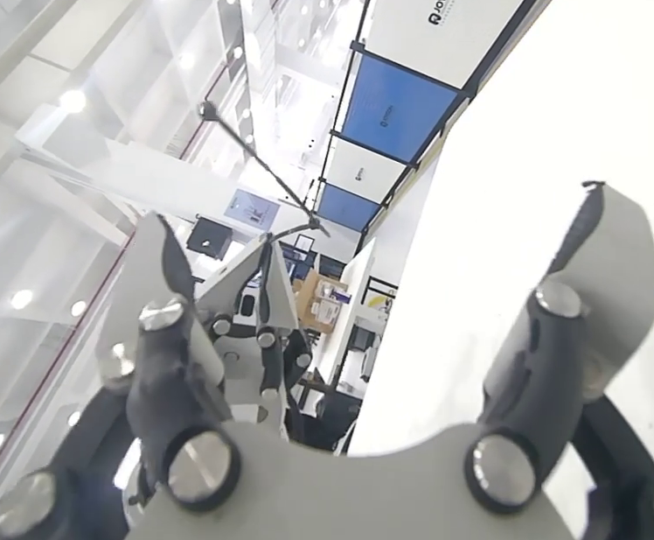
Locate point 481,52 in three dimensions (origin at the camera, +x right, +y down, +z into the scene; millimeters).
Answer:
(952, -1338, 2083)

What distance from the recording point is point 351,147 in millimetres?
3350

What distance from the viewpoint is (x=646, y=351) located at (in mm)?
164

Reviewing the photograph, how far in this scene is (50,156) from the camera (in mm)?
3603

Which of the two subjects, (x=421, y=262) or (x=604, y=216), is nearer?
(x=604, y=216)

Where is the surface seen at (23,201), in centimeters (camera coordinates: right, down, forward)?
(-290.0, -73.8, 423.2)

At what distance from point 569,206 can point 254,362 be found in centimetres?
22.3

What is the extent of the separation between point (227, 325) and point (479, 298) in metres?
0.23

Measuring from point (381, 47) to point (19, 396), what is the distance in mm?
5660

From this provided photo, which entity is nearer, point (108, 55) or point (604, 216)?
point (604, 216)

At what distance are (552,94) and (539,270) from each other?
180 millimetres

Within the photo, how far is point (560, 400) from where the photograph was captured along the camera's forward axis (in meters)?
0.07

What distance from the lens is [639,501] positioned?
70 mm

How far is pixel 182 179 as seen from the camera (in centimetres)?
415.3

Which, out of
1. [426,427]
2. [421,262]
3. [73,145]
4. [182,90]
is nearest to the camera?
[426,427]

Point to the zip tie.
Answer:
(256, 162)

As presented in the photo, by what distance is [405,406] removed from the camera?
0.45 metres

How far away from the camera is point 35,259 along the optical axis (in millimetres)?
4726
